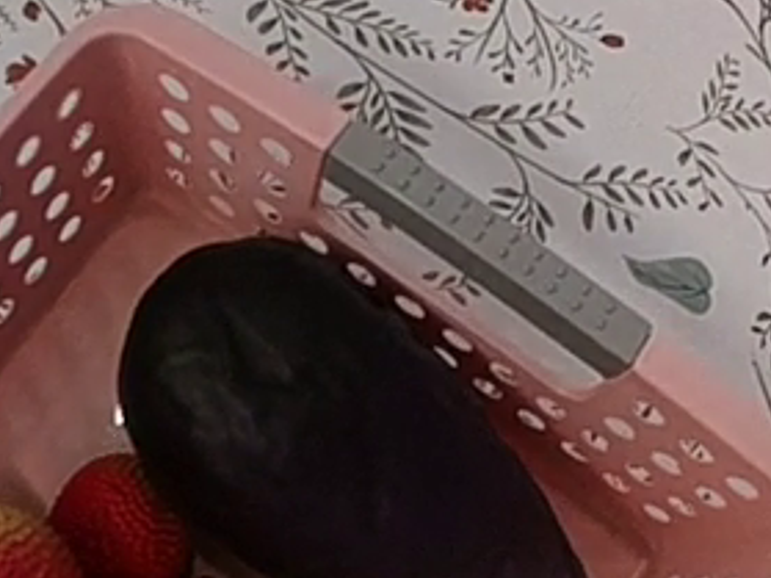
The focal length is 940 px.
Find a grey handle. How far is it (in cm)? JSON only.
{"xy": [374, 170], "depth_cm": 19.5}
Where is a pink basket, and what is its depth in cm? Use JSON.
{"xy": [153, 142], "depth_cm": 24.6}
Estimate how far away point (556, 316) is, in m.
0.193
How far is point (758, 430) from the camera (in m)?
0.190
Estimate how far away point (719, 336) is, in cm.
28.2
